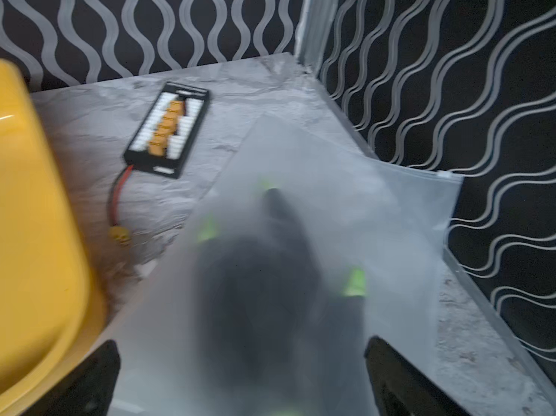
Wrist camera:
the yellow tray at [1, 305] lateral position vs fingertips ... left: 0.208 meters
axial distance tip to the yellow tray ... 0.092 meters
